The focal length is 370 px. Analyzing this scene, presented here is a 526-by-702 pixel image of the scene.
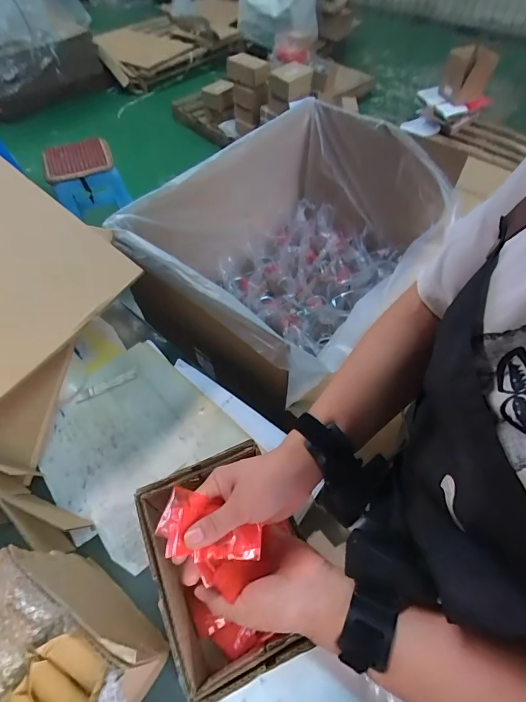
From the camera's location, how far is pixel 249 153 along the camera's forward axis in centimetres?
75.8

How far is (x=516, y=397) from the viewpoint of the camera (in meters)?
0.210

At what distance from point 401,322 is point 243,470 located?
206 millimetres

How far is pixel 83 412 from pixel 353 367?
0.424 metres

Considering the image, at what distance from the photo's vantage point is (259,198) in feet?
2.864

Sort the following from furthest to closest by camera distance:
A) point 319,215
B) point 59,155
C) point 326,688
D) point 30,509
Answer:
1. point 59,155
2. point 319,215
3. point 30,509
4. point 326,688

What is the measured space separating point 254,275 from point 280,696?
709 mm

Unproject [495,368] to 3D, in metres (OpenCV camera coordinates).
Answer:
(0.144, 0.011, 0.230)

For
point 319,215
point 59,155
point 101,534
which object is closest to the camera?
point 101,534

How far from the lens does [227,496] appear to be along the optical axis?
1.115 feet

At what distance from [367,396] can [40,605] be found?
1.047 ft

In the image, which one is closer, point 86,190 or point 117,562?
point 117,562

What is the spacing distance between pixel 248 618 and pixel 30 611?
173 mm

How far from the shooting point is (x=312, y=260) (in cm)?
93.5

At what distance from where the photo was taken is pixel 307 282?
897mm

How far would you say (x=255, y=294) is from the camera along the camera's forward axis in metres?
0.884

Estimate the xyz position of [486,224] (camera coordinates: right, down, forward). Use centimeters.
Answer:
(17.4, -9.8, 28.9)

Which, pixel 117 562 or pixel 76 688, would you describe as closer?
pixel 76 688

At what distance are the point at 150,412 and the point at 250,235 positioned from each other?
0.535m

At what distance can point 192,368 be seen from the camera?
592 millimetres

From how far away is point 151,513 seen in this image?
0.434 m

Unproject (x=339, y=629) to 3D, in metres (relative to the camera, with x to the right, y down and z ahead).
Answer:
(0.060, 0.218, 0.291)

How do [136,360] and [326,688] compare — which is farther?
[136,360]
